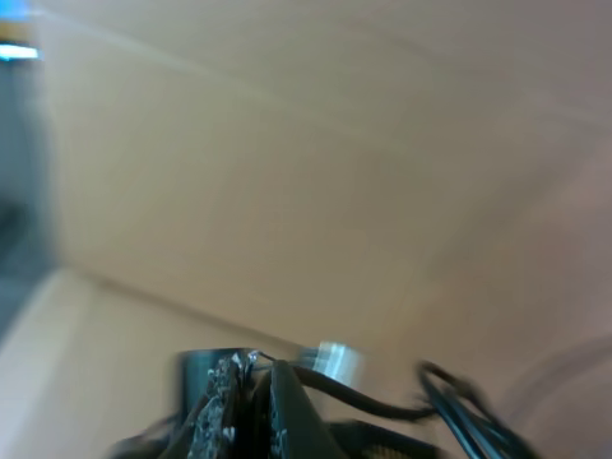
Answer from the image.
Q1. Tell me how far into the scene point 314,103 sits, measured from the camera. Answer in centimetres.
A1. 57.0

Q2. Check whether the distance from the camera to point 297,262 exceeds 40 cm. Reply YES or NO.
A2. YES.

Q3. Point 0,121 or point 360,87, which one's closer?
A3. point 360,87

